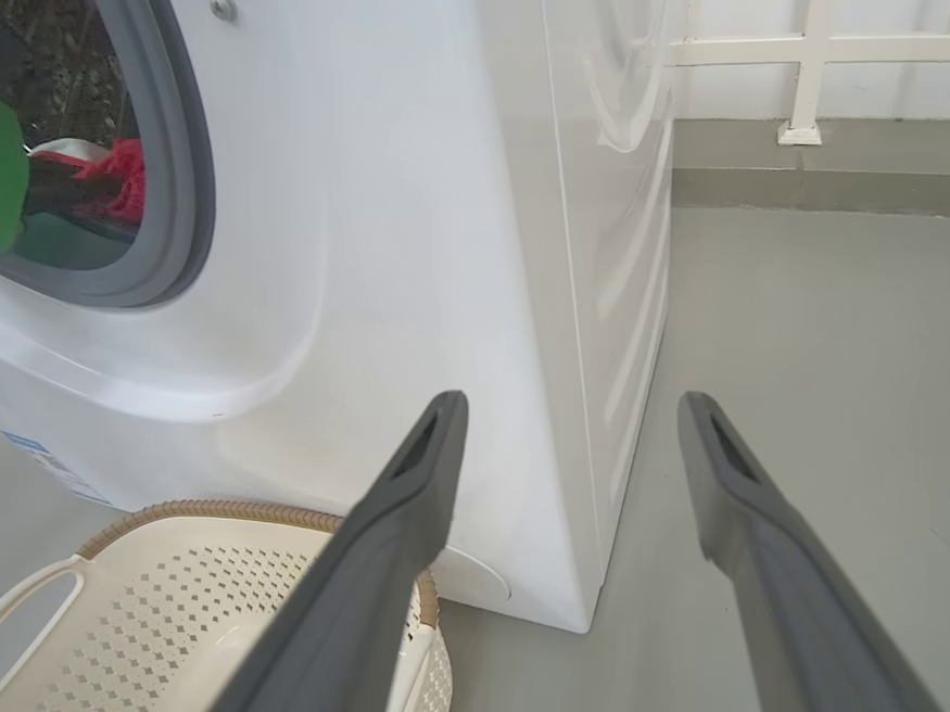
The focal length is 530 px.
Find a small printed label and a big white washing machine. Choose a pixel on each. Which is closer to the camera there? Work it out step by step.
Small printed label: pixel (71, 480), depth ≈ 49.6 cm
Big white washing machine: pixel (399, 86), depth ≈ 14.7 cm
Comparison: 14.7 < 49.6
Closer: big white washing machine
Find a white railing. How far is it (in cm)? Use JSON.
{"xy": [813, 48], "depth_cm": 77.4}
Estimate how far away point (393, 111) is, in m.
0.153
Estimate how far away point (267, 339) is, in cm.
27.0
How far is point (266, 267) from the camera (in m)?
0.239
